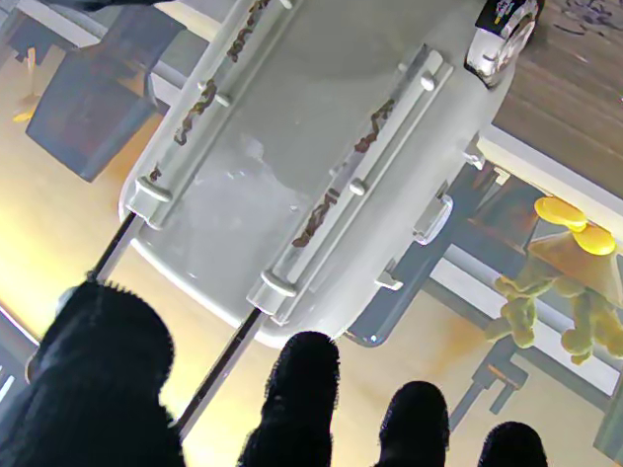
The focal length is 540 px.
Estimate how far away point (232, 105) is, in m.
0.374
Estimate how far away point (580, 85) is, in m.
0.403
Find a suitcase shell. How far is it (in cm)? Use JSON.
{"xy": [305, 154], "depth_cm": 35.9}
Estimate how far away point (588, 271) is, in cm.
58.8
